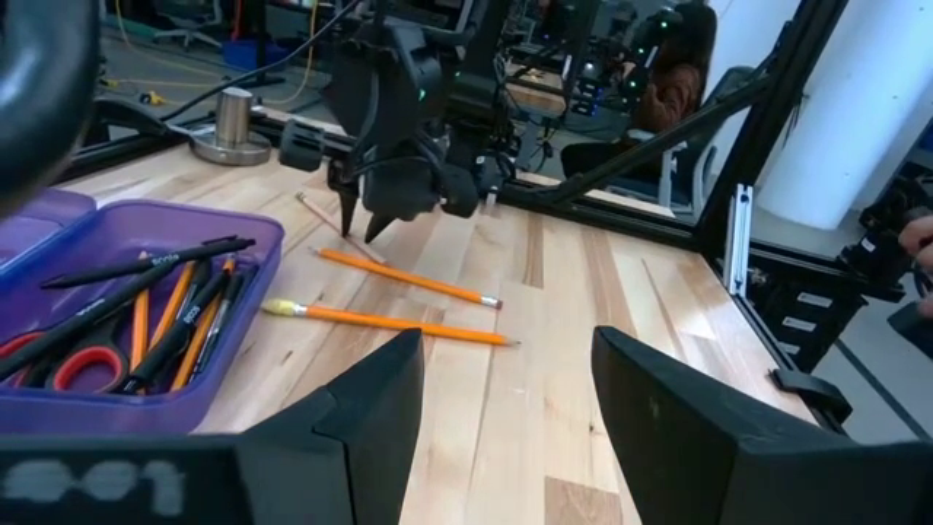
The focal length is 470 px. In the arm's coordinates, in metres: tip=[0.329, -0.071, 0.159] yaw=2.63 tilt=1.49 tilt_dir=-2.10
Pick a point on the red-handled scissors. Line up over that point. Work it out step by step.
Red-handled scissors: pixel (60, 359)
Where the gripper would land: below the image
Error right in the image ≈ -0.216 m
Error up in the image ≈ 0.131 m
Image right, in the arm's axes = (cos(yaw), sin(yaw)) = (cos(2.63), sin(2.63)) = (-0.872, 0.490)
Image up, in the arm's axes = (-sin(yaw), cos(yaw)) = (-0.490, -0.872)
Move = error right * image right + error up * image up = -0.216 * (-0.872, 0.490) + 0.131 * (-0.490, -0.872) = (0.124, -0.220) m
Goal = tip + move = (0.329, -0.071) + (0.124, -0.220) = (0.453, -0.291) m
Distance to move = sqrt(0.124^2 + (-0.220)^2) = 0.253 m
Lined up before moving (within 0.02 m)? 0.253 >= 0.02, so no
